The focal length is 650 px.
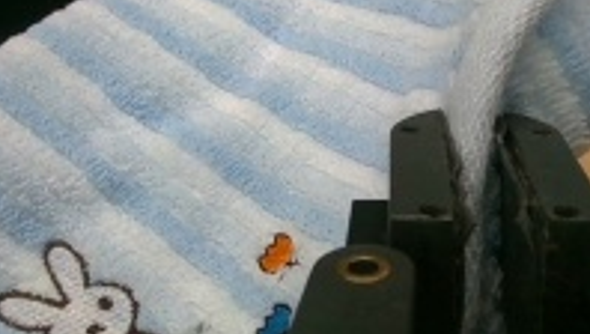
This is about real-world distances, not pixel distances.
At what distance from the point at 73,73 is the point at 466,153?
0.099m

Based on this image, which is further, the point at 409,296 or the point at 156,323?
the point at 156,323

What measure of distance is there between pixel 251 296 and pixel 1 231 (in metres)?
0.051

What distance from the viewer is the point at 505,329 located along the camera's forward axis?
0.088 metres

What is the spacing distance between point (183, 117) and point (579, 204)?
0.097 meters

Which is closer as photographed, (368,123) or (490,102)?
(490,102)

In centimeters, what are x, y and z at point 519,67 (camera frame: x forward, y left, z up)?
(11.2, -4.1, 1.8)

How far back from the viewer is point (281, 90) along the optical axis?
154 millimetres

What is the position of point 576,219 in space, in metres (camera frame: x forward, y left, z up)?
(0.071, -0.032, -0.006)

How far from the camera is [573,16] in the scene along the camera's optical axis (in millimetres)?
115

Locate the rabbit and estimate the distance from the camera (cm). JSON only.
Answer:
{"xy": [78, 311], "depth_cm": 12.0}

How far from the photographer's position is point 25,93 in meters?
0.150

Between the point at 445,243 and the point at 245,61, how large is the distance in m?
0.101

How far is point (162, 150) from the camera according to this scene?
0.143 metres

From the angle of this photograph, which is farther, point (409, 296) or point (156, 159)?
point (156, 159)

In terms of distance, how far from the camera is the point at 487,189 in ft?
0.304

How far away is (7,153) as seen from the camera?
14.0 cm

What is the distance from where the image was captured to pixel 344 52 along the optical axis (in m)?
0.158
